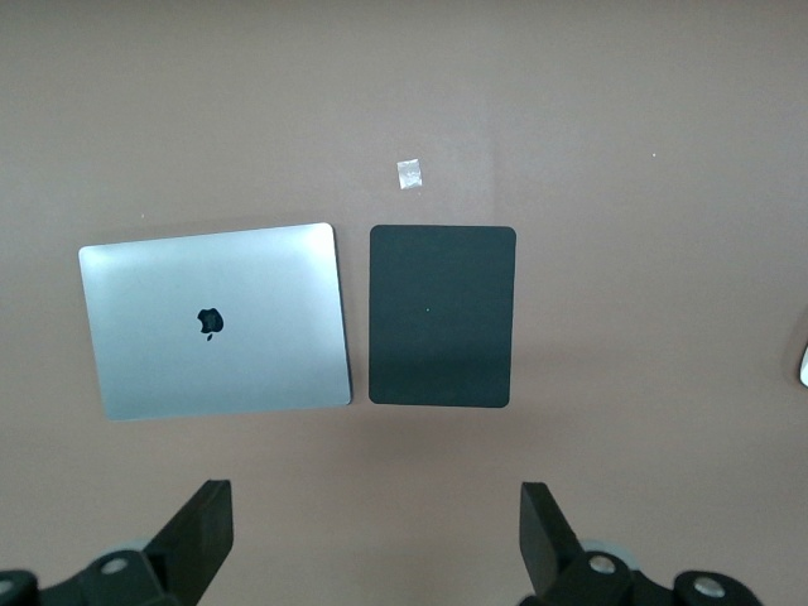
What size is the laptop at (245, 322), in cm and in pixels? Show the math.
True size ≈ 30.6 cm
Endpoints: (93, 337), (341, 313)
Size in the image = √((341 - 93)² + (337 - 313)²) = 249 px
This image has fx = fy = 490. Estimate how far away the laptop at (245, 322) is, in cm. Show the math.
Depth = focal length × true size / size in the image = 490 × 30.6 / 249 = 60.2 cm
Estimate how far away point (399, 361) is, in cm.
57.5
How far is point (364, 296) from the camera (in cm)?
56.8
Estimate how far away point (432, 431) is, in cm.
58.2
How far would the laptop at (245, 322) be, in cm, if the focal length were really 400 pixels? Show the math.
Depth = focal length × true size / size in the image = 400 × 30.6 / 249 = 49.2 cm
